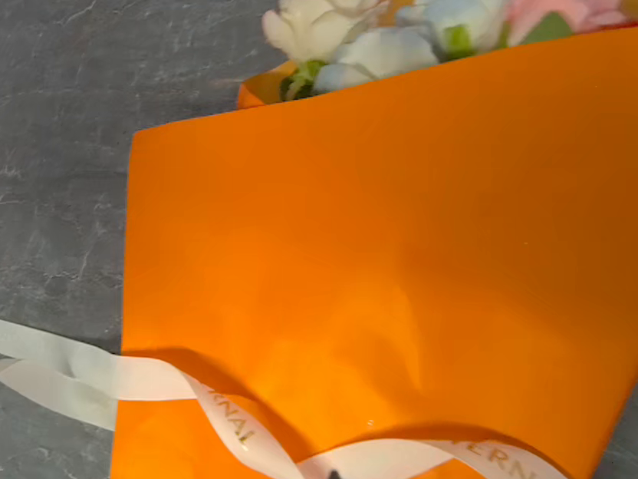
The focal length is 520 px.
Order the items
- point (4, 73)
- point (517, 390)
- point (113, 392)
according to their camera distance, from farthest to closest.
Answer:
point (4, 73) > point (113, 392) > point (517, 390)

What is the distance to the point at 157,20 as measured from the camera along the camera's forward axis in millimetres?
474

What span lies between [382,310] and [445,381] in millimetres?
42

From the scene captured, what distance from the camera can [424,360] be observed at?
291 millimetres

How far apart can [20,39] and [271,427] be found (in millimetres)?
496

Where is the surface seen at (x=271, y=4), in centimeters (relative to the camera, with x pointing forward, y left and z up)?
(44.5, 4.3, 18.9)

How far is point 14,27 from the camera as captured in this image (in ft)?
1.741

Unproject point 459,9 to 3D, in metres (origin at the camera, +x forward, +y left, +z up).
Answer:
(0.338, -0.077, 0.128)

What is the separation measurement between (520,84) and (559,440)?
6.30 inches

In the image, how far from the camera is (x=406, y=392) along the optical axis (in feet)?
0.954

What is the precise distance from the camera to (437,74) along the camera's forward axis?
307 mm

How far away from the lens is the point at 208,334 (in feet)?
1.022

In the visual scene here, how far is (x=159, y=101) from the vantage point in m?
0.439

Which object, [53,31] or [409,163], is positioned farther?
[53,31]

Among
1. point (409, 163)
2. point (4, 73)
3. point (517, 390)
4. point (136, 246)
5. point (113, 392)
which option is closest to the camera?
point (517, 390)

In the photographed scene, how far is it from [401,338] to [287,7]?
227 mm

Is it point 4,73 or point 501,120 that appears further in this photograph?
point 4,73

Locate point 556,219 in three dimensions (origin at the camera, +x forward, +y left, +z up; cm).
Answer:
(29.7, -10.8, 1.0)

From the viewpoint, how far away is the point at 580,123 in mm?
299

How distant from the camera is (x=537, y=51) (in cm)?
29.8

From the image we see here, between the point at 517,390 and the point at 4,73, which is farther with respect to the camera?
the point at 4,73

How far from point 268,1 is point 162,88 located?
0.376 ft

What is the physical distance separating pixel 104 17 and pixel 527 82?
0.401m
